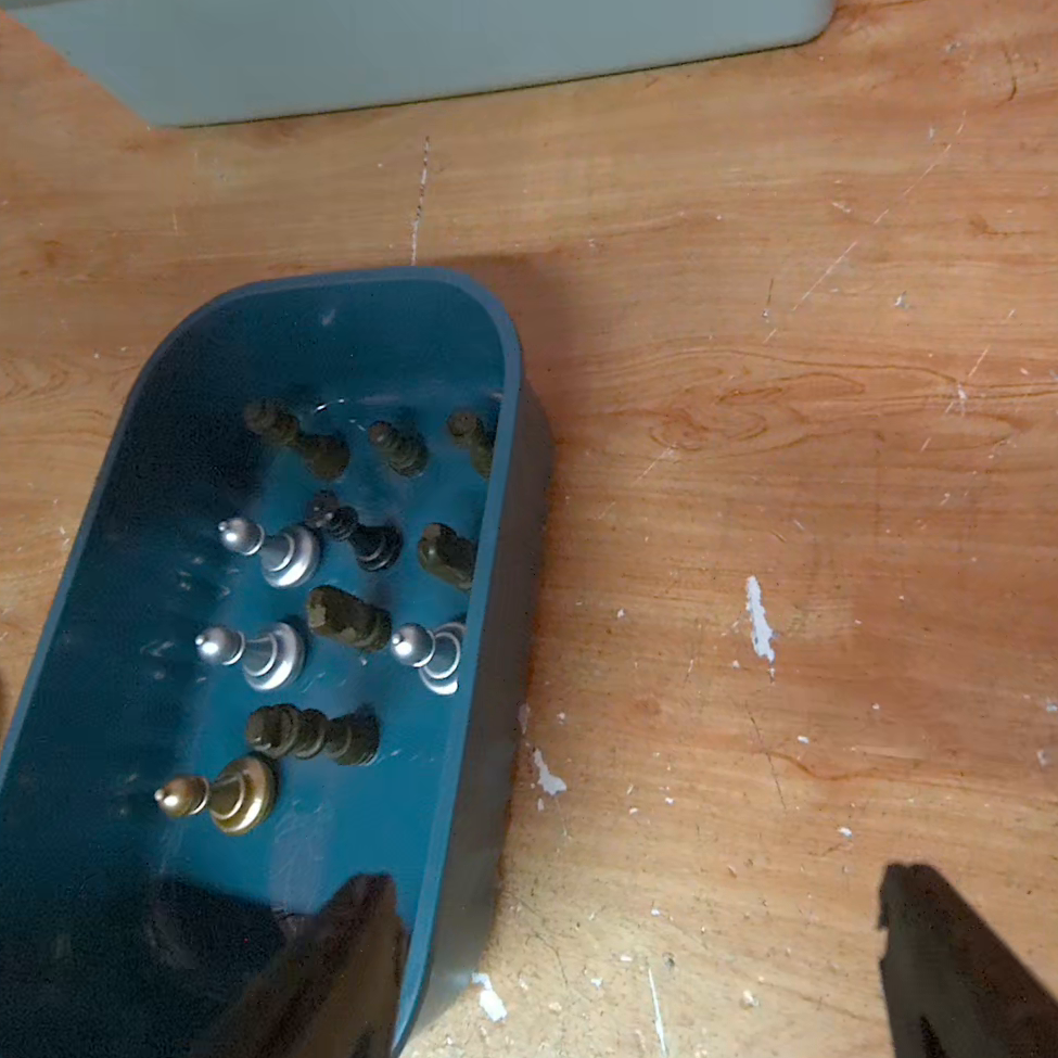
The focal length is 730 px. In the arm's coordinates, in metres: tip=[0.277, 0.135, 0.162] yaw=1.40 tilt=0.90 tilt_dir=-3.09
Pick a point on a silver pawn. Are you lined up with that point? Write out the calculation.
Silver pawn: at (288, 551)
Where the gripper would land if lowered vertically: (768, 864)
Error right in the picture ≈ -0.190 m
Error up in the picture ≈ 0.106 m
Picture right, in the arm's axes = (cos(yaw), sin(yaw)) = (cos(1.40), sin(1.40)) = (0.170, 0.985)
Picture up, in the arm's axes = (-sin(yaw), cos(yaw)) = (-0.985, 0.170)
Move = error right × picture right + error up × picture up = -0.190 × (0.170, 0.985) + 0.106 × (-0.985, 0.170) = (-0.137, -0.169) m
New position = tip + move = (0.277, 0.135) + (-0.137, -0.169) = (0.140, -0.034) m
Distance to move = √((-0.137)² + (-0.169)²) = 0.218 m
Lined up (within 0.02 m)? 0.218 ≥ 0.02, so no
